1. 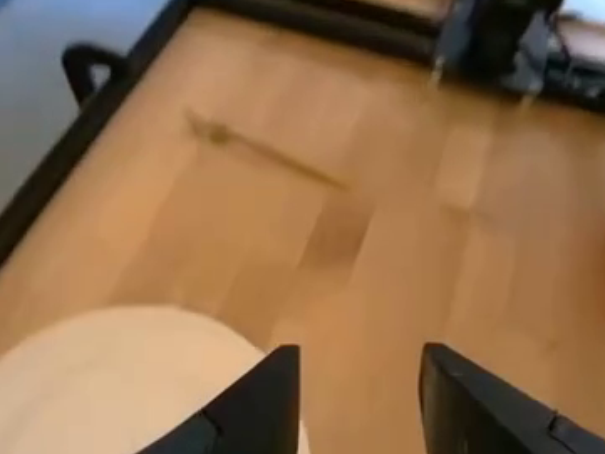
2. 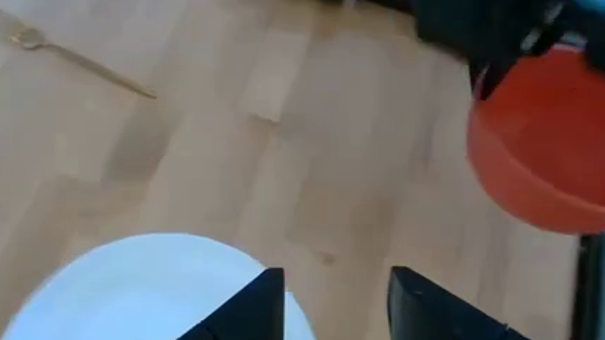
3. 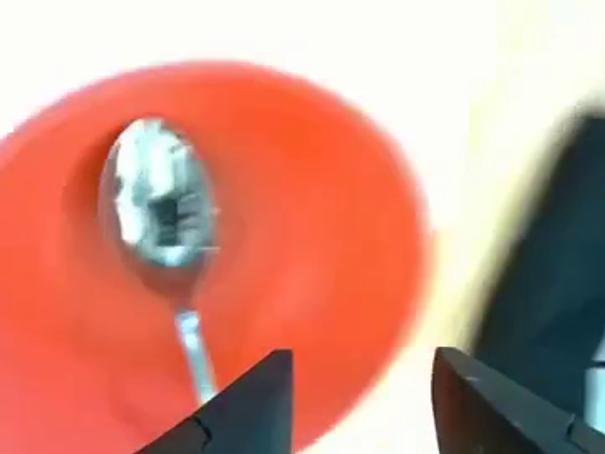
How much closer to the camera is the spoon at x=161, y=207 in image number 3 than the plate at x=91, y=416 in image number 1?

9.1in

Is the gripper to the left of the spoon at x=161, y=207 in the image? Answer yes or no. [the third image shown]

no

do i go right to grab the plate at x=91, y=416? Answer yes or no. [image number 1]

no

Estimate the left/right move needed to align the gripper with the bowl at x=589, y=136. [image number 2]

8.5in to the right

